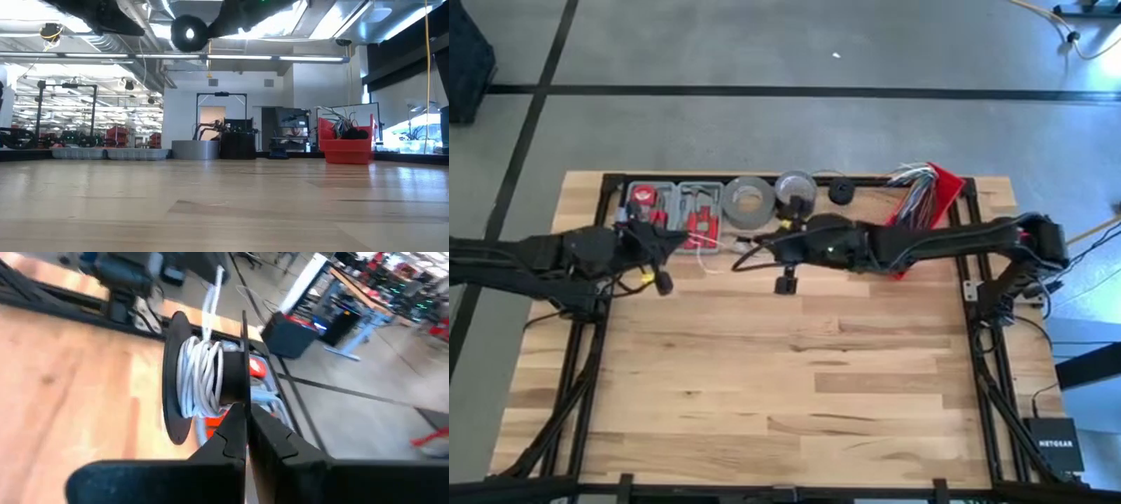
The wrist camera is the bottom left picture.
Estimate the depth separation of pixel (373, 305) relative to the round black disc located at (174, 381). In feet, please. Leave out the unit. 7.8
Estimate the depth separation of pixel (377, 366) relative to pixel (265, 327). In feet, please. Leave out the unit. 3.8
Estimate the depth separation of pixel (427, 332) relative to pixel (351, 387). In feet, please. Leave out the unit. 8.4
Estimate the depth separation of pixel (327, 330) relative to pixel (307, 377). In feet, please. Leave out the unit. 2.6
